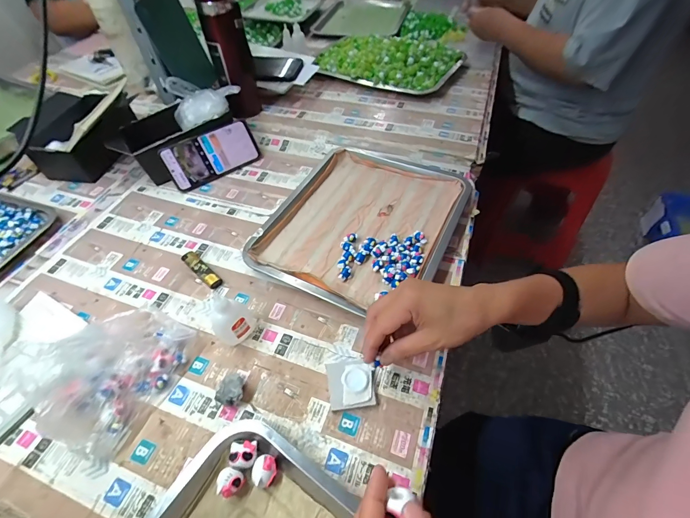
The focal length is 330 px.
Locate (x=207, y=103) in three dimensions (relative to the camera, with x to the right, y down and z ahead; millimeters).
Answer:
(-234, -265, 567)

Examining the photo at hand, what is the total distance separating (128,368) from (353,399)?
0.245 metres

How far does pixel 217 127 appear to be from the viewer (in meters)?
0.600

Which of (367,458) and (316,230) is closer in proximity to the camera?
(367,458)

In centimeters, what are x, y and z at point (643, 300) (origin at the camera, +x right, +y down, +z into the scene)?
(30.3, 4.2, 33.9)

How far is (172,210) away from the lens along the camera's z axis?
1.850ft

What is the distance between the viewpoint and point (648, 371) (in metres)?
1.008

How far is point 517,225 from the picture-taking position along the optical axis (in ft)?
4.320

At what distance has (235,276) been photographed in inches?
18.89

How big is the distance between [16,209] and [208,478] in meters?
0.545

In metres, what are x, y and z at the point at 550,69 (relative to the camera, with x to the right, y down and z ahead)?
(0.425, -0.392, 0.690)

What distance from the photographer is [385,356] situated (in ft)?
1.108

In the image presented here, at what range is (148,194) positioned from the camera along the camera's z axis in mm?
590

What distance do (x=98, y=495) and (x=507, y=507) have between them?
0.423m

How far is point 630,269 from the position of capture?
346 mm

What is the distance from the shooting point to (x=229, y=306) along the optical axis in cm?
37.3

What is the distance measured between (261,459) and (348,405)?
96mm

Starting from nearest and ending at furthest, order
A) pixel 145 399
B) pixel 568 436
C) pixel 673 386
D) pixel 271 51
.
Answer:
pixel 145 399
pixel 568 436
pixel 271 51
pixel 673 386

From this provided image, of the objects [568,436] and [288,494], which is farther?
[568,436]

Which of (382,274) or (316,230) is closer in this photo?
(382,274)

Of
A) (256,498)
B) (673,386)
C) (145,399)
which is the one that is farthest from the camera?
(673,386)

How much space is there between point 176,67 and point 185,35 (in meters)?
0.071

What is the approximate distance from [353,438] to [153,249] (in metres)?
0.400
